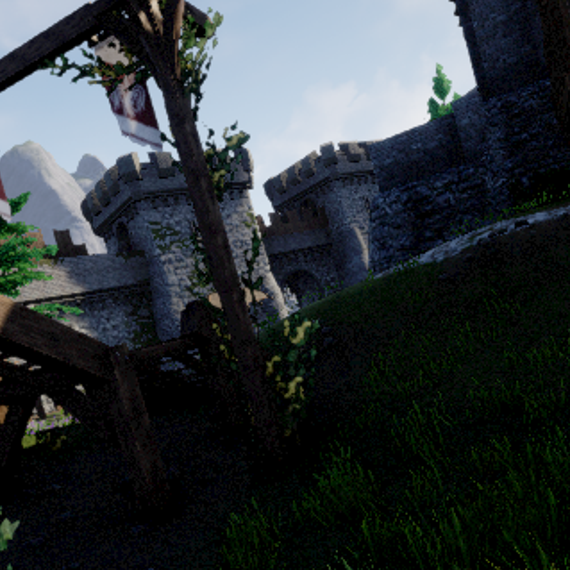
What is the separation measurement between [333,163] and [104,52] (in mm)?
46545

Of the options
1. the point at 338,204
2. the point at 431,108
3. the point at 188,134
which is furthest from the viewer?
the point at 338,204

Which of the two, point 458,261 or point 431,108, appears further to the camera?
point 431,108

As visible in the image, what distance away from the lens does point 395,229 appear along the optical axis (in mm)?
21051

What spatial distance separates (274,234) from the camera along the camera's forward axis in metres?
53.9

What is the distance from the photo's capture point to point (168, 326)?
43617mm

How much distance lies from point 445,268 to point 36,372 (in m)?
8.77

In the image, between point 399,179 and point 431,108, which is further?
point 431,108

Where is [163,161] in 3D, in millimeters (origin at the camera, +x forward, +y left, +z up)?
(45106, 9102, 9055)

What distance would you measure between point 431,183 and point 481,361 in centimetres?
1270

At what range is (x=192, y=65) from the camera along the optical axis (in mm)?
9303

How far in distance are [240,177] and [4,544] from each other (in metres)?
47.1

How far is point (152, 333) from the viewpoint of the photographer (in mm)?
44847

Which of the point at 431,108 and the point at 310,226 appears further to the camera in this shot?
the point at 310,226

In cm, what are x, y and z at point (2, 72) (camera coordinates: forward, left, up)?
(1039, 478, 354)

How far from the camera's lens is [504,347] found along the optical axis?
9.77 meters

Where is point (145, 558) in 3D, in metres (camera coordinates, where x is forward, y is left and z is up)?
(6.61, 1.67, -3.31)

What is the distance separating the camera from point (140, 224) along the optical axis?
4534 cm

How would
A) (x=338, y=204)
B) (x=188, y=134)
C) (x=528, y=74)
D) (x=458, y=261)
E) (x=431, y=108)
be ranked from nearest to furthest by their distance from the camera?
(x=188, y=134) < (x=458, y=261) < (x=528, y=74) < (x=431, y=108) < (x=338, y=204)

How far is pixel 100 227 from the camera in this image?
51030 millimetres

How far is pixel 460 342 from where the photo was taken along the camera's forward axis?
1061cm

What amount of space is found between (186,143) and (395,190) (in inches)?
545

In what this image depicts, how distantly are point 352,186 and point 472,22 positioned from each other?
35.5 m
